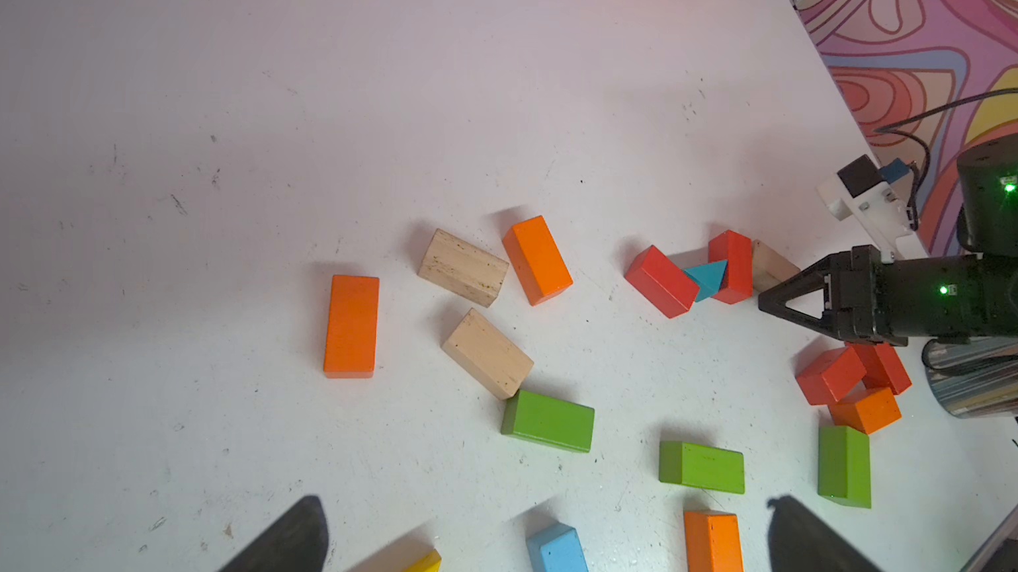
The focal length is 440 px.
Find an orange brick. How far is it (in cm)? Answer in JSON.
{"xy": [545, 278], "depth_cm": 35.1}
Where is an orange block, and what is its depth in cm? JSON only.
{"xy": [355, 291], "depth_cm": 29.2}
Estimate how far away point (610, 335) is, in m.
0.384
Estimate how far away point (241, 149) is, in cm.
32.4
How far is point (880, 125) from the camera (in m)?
0.680
